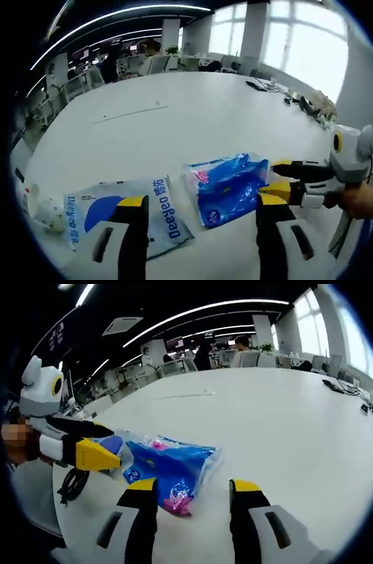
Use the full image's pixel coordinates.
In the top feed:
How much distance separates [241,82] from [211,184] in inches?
32.55

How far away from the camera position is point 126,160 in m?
0.21

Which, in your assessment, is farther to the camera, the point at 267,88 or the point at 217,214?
the point at 267,88

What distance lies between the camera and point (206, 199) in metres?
0.15

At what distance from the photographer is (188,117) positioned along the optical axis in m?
0.34

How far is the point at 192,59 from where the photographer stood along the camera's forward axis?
2.62 m

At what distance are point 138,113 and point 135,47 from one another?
5935mm

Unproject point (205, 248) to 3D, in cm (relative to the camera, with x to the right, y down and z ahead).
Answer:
(0.9, 13.7, 12.0)

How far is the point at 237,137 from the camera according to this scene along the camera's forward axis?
29.2cm

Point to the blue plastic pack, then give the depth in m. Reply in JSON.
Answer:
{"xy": [228, 185], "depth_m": 0.163}

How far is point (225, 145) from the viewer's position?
269 millimetres

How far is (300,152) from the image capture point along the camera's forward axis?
0.898 ft

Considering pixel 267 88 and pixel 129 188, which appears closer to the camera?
pixel 129 188

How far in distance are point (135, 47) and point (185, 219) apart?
627.2 centimetres

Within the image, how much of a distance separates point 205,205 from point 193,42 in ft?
19.02

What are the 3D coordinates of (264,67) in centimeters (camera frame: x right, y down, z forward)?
(128.0, -148.9, 182.0)

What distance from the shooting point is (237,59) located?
237.9 centimetres

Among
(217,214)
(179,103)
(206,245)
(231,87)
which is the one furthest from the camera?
(231,87)

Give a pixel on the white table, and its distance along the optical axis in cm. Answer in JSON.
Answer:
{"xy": [174, 125], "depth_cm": 30.9}
